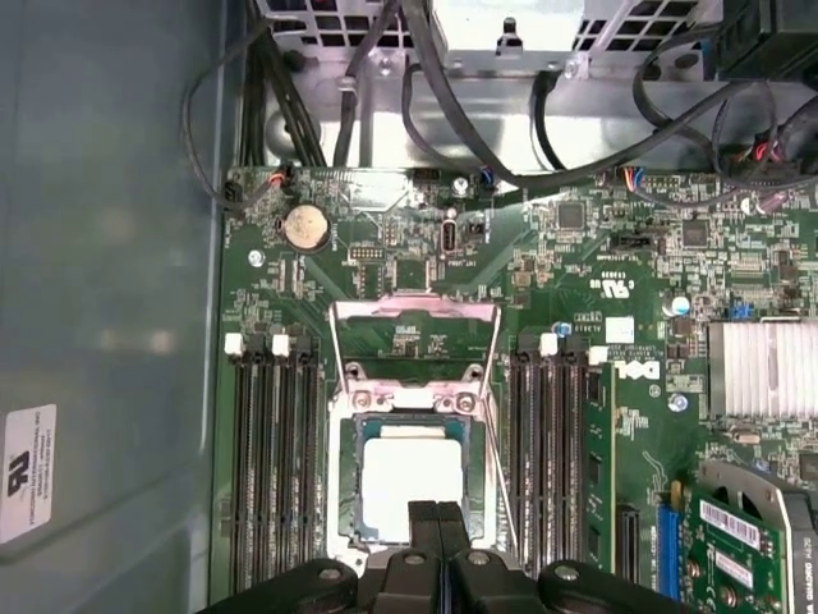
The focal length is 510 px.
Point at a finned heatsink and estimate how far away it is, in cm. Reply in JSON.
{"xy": [762, 361], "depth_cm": 22.2}
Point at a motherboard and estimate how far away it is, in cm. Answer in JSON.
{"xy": [541, 361], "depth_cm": 22.4}
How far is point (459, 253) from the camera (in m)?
0.24
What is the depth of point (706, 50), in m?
0.19
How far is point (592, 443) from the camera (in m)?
0.22
